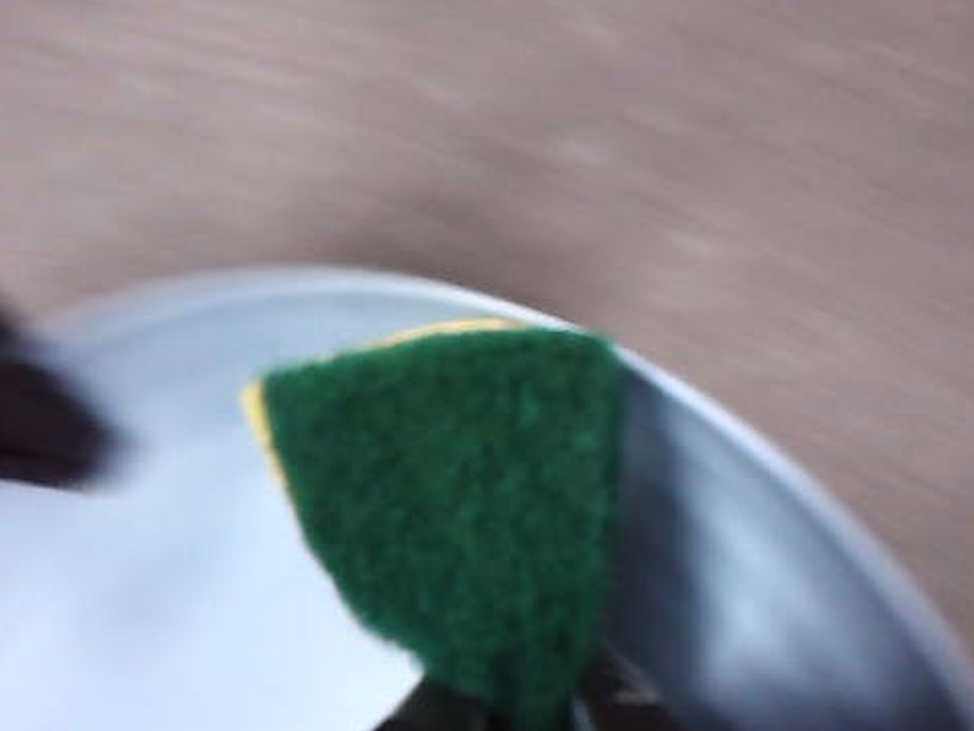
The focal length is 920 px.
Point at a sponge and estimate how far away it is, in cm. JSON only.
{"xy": [443, 457], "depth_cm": 11.4}
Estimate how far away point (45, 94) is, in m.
0.439
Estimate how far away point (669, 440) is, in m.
0.171
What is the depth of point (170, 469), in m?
0.215
